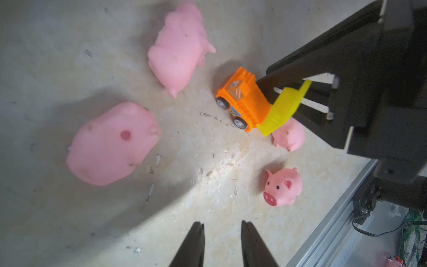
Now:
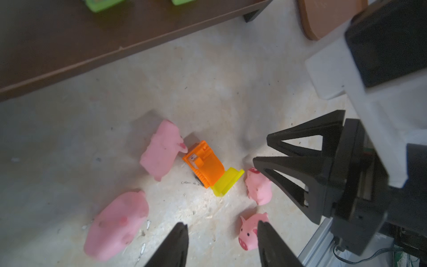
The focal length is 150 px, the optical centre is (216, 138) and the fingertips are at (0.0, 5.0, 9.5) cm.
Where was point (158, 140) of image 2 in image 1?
[175, 19]
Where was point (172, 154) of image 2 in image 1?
[195, 51]
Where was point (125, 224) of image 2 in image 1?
[128, 138]
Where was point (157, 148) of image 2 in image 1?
[174, 32]
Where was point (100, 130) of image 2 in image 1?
[91, 11]
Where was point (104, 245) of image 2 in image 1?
[98, 161]
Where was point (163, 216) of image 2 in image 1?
[176, 153]
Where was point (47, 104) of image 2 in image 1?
out of view
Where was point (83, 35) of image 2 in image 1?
out of view
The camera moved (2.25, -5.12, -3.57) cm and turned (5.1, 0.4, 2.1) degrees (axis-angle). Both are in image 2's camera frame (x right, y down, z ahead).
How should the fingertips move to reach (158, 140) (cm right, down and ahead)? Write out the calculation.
Same point in image 1: (175, 19)
Lens distortion: small
With the camera's turn undone = (175, 19) rotated by (-5.1, -0.4, -2.1) degrees = (173, 41)
Parallax in y = 41 - 140 = -99 px
Pixels from centre = 41 - 138 = -97 px
Depth = (focal length · move down - pixels from centre · move ahead) / parallax = (150 · (-5.12) - (-97) · (-3.57)) / (-99) = (-768 - 346.29) / (-99) = -1114.29 / (-99) = 11.3 cm
Right of the camera = (x - centre x) · depth / focal length = (158 - 216) · 11.3 / 150 = -4.4 cm
Down from the camera = (y - centre y) · depth / focal length = (140 - 138) · 11.3 / 150 = 0.2 cm
From the fingertips = (right, down, depth) - fingertips = (-4.4, 0.2, 11.3) - (0.0, 5.0, 9.5) = (-4.4, -4.8, 1.8) cm
If I closed now, would that point be between the fingertips? no
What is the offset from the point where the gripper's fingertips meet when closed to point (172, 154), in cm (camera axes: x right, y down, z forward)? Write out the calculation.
Same point in image 1: (195, 51)
Lens distortion: small
With the camera's turn undone = (195, 51) rotated by (-5.1, -0.4, -2.1) degrees = (192, 69)
Parallax in y = 69 - 154 = -85 px
Pixels from centre = 69 - 138 = -69 px
Depth = (focal length · move down - pixels from centre · move ahead) / parallax = (150 · (-5.12) - (-69) · (-3.57)) / (-85) = (-768 - 246.33) / (-85) = -1014.33 / (-85) = 11.9 cm
Right of the camera = (x - centre x) · depth / focal length = (172 - 216) · 11.9 / 150 = -3.5 cm
Down from the camera = (y - centre y) · depth / focal length = (154 - 138) · 11.9 / 150 = 1.3 cm
From the fingertips = (right, down, depth) - fingertips = (-3.5, 1.3, 11.9) - (0.0, 5.0, 9.5) = (-3.5, -3.7, 2.4) cm
If I closed now, would that point be between the fingertips? no
